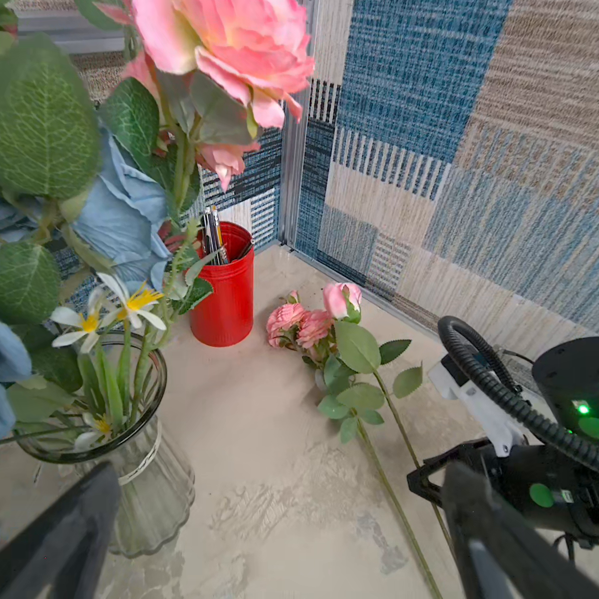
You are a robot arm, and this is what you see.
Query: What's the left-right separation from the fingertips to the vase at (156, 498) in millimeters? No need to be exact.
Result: 112 to the left
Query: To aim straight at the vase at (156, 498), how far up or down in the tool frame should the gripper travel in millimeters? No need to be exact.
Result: 203 down
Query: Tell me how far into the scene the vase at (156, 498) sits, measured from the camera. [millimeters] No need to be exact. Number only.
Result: 300
